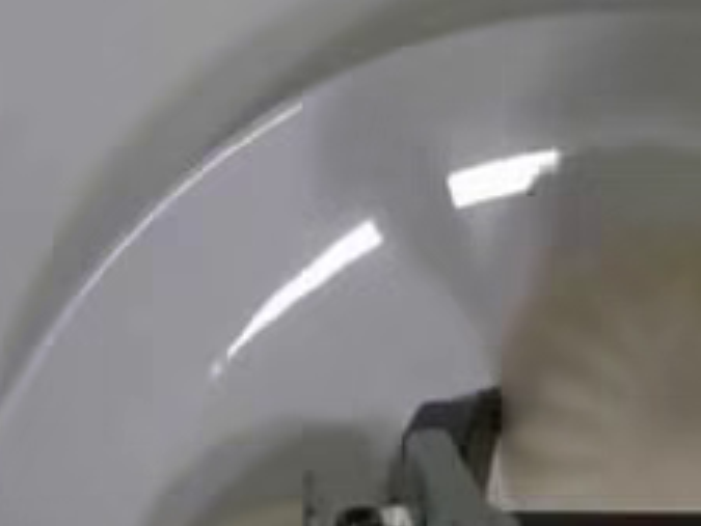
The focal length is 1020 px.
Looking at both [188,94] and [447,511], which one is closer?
[447,511]

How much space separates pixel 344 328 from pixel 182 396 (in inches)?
1.60

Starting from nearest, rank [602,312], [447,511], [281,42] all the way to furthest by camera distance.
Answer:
[447,511], [602,312], [281,42]

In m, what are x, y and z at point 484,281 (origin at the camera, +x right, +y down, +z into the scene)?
(0.033, 0.005, 0.253)

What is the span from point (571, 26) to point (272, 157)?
2.95 inches

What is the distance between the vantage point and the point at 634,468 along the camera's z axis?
8.73 inches

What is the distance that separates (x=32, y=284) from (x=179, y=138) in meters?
0.05

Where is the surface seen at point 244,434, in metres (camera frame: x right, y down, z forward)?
(-0.023, 0.041, 0.266)

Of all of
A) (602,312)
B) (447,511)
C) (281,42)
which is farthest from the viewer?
(281,42)

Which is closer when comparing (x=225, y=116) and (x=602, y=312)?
(x=602, y=312)

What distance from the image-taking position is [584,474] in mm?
226

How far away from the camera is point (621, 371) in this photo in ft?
0.73

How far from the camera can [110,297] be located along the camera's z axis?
254 mm

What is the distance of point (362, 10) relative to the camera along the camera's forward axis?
259mm

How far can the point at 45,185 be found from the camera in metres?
0.28

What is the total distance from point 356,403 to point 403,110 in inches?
2.92

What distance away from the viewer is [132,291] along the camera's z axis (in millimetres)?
254

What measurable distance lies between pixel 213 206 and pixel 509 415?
8.3 cm

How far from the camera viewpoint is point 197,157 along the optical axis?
0.27 meters

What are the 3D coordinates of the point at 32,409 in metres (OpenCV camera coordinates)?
(-0.069, 0.032, 0.260)

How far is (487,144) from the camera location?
24.2 centimetres

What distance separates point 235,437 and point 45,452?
0.135 ft
